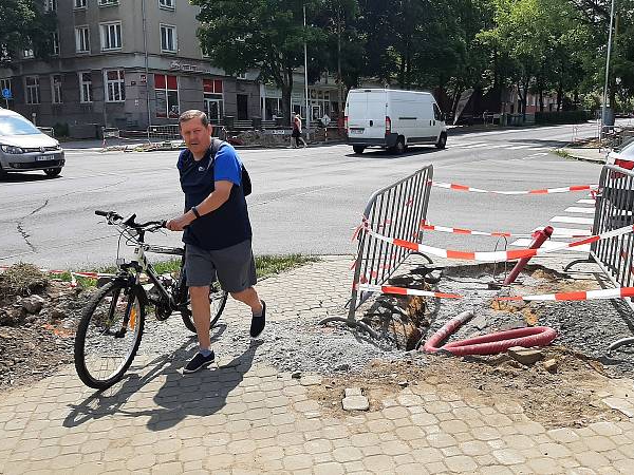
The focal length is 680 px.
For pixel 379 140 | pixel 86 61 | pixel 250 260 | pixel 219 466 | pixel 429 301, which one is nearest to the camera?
pixel 219 466

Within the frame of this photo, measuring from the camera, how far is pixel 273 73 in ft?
145

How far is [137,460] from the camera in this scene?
3.47 meters

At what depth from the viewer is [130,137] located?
42530 millimetres

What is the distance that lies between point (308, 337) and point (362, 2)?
151 feet

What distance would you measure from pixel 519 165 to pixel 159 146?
61.6 ft

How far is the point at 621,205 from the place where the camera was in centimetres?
625

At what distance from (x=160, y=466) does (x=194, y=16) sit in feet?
161

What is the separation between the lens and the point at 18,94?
51.8 metres

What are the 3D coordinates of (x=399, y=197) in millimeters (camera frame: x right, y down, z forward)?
(850, -406, 6880)

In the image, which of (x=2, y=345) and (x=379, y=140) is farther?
(x=379, y=140)

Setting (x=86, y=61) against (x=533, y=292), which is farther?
(x=86, y=61)

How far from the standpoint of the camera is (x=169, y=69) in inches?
1824

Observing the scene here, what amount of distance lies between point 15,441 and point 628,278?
4.59 metres

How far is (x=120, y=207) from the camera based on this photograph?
12713mm

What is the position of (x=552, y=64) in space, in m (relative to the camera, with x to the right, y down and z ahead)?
(22.10, -16.24, 62.59)

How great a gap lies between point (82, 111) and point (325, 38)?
1795 cm

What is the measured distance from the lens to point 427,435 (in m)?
3.57

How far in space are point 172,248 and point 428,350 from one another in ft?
6.73

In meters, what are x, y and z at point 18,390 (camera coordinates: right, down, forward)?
(-1.95, 1.00, 4.51)

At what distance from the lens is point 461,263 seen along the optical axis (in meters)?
7.61

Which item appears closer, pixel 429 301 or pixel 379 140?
pixel 429 301

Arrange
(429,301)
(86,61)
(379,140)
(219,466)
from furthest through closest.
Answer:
(86,61) → (379,140) → (429,301) → (219,466)
